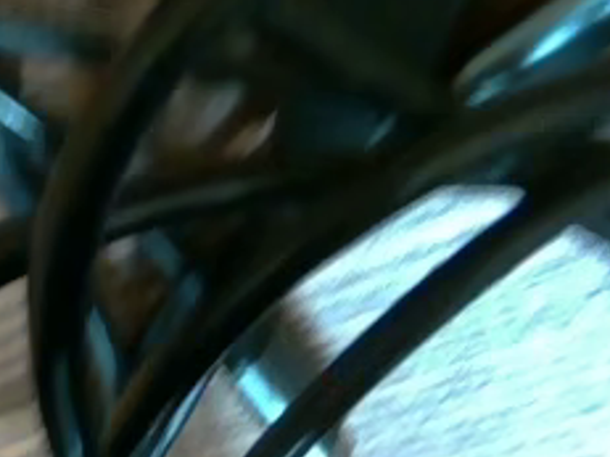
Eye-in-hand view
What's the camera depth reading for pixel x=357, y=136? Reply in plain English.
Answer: Relative to the camera, pixel x=357, y=136 sits at a depth of 10.4 cm.
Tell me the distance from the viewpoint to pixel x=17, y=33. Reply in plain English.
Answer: Along the camera's viewing axis, pixel x=17, y=33 is 9.9 cm out.
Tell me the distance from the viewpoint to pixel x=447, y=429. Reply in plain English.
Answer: In this image, the depth of pixel x=447, y=429 is roughly 13.4 cm.
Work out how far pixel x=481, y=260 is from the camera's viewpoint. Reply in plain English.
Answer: Looking through the camera, pixel x=481, y=260 is about 10.7 cm away.
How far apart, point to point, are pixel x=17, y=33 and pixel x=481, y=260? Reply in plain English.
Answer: The estimated distance from pixel x=481, y=260 to pixel x=17, y=33 is 6.1 cm.
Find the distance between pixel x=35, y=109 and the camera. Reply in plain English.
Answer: The range from the camera to pixel x=35, y=109 is 10.4 cm.
